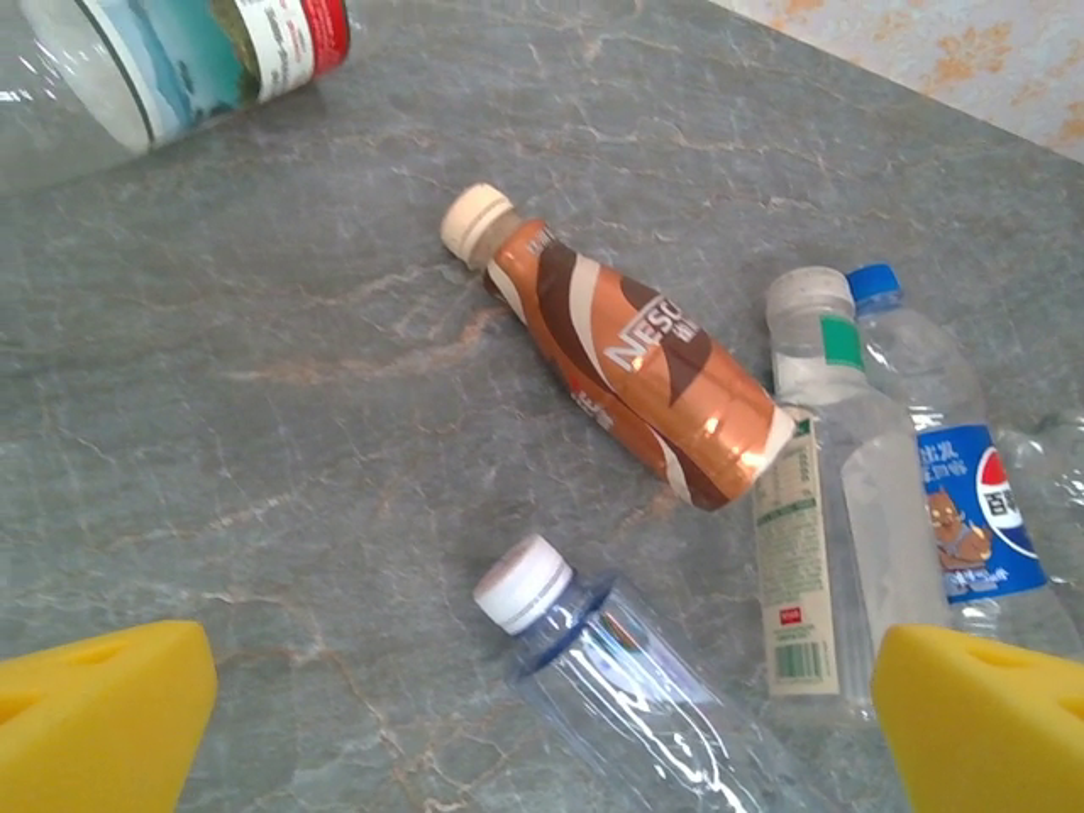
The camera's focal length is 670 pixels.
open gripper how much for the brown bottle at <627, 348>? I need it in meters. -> Somewhere near 0.050 m.
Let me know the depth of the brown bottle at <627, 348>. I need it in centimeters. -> Depth: 25.1 cm.
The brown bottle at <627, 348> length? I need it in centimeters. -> I'd say 16.3 cm.
